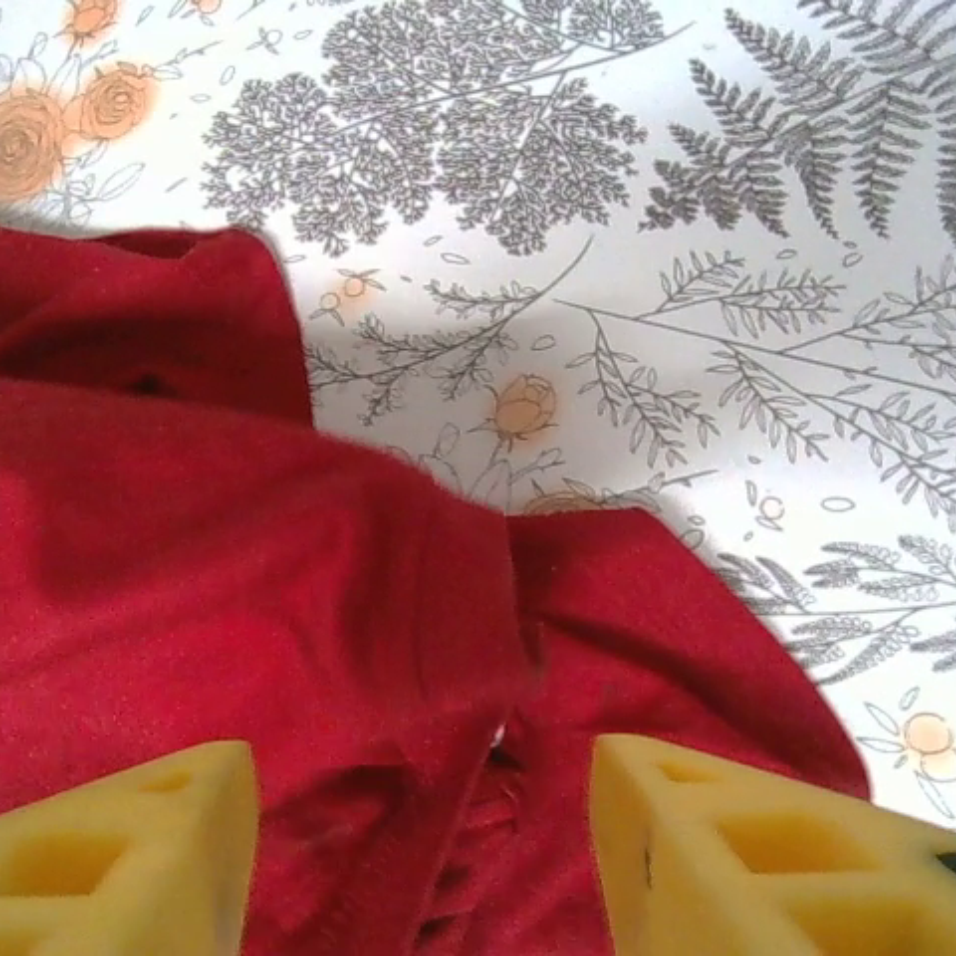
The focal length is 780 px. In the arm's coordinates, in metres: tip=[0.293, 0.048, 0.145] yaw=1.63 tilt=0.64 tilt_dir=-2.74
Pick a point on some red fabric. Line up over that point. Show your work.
Red fabric: pixel (52, 578)
Going straight down, the gripper lands at: (507, 699)
Gap right in the image ≈ -0.084 m
Gap up in the image ≈ 0.027 m
Image right, in the arm's axes = (cos(yaw), sin(yaw)) = (cos(1.63), sin(1.63)) = (-0.059, 0.998)
Image up, in the arm's axes = (-sin(yaw), cos(yaw)) = (-0.998, -0.059)
Move = gap right × image right + gap up × image up = -0.084 × (-0.059, 0.998) + 0.027 × (-0.998, -0.059) = (-0.022, -0.085) m
Target = tip + move = (0.293, 0.048) + (-0.022, -0.085) = (0.271, -0.037) m
Length of the move = √((-0.022)² + (-0.085)²) = 0.088 m
Lined up before the move (within 0.02 m)? 0.088 ≥ 0.02, so no
